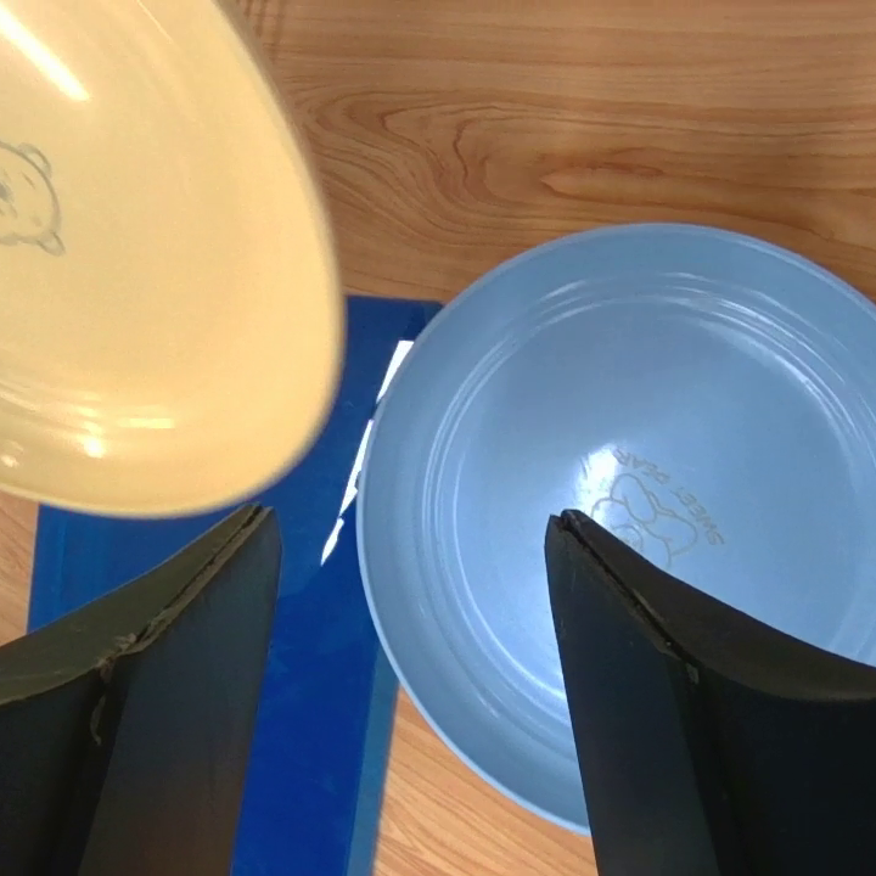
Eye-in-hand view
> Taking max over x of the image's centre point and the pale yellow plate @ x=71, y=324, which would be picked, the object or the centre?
The centre.
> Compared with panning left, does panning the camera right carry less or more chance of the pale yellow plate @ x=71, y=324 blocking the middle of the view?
Less.
